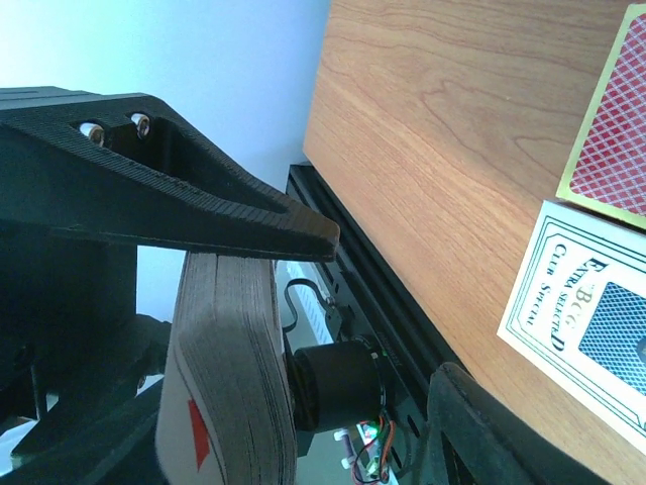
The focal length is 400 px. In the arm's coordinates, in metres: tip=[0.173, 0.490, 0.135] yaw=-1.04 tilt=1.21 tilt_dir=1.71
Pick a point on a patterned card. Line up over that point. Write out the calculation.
Patterned card: pixel (575, 313)
Where the gripper would land: (609, 333)
Gap right in the picture ≈ -0.011 m
Gap up in the picture ≈ 0.004 m
Picture right, in the arm's axes = (cos(yaw), sin(yaw)) = (cos(-1.04), sin(-1.04)) = (0.506, -0.862)
Picture up, in the arm's axes = (-sin(yaw), cos(yaw)) = (0.862, 0.506)
Move = gap right × picture right + gap up × picture up = -0.011 × (0.506, -0.862) + 0.004 × (0.862, 0.506) = (-0.002, 0.012) m
New position = tip + move = (0.173, 0.490) + (-0.002, 0.012) = (0.171, 0.502) m
Distance to move = √((-0.002)² + 0.012²) = 0.012 m
Lined up before moving (within 0.02 m)? 0.012 < 0.02, so yes
